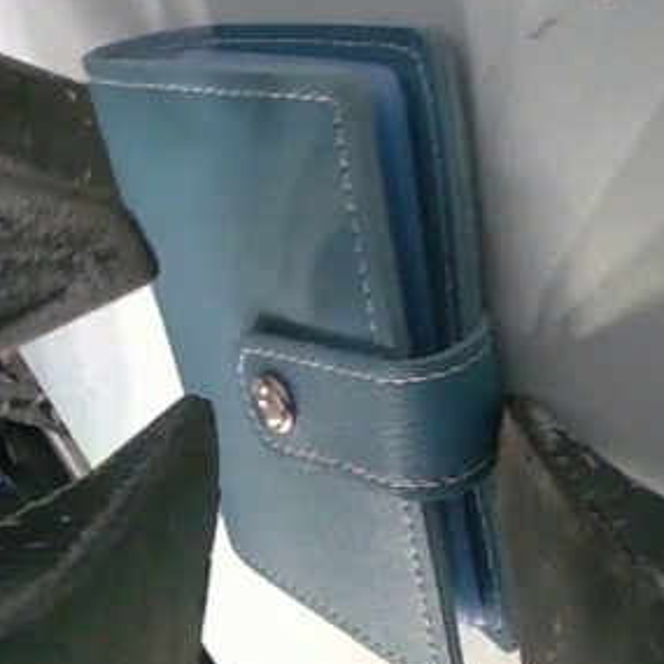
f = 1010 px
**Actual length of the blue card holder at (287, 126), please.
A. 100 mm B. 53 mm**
A.

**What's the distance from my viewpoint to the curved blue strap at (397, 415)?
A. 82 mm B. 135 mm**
B.

